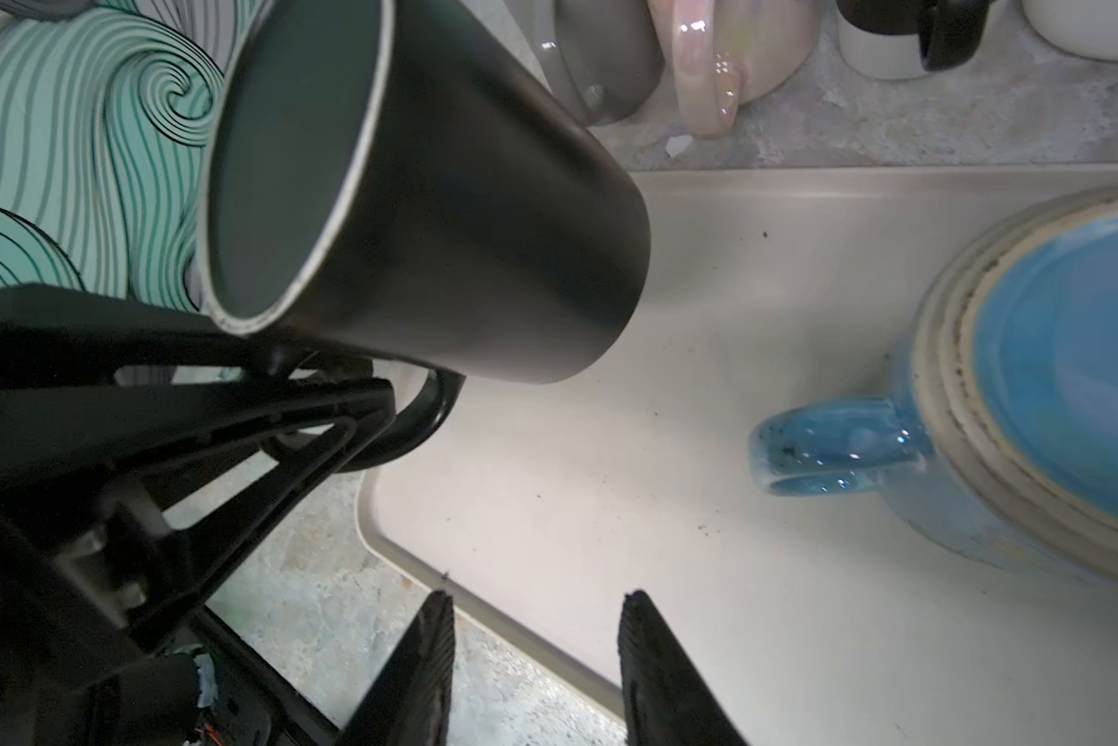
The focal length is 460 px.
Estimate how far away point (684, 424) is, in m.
0.24
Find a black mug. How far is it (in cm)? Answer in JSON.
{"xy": [914, 3], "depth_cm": 20.2}
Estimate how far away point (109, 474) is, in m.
0.09
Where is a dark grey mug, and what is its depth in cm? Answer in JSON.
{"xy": [576, 1], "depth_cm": 25.7}
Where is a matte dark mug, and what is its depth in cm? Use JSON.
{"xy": [423, 223], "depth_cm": 8.8}
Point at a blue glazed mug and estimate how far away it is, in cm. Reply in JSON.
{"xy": [1009, 447], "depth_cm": 9.9}
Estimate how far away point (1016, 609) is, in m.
0.17
